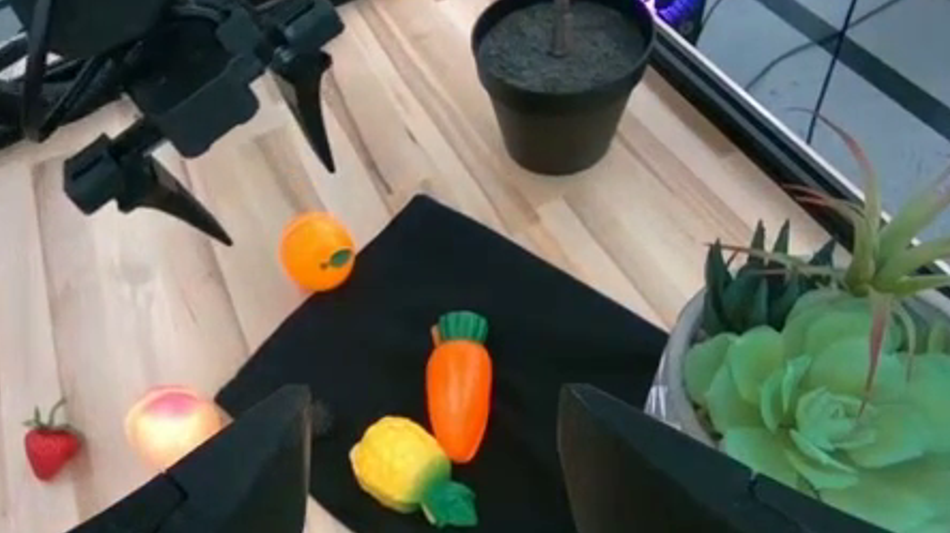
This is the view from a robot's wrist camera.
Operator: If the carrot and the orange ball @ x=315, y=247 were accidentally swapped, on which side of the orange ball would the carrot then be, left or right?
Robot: left
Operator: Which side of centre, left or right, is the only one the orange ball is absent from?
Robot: right
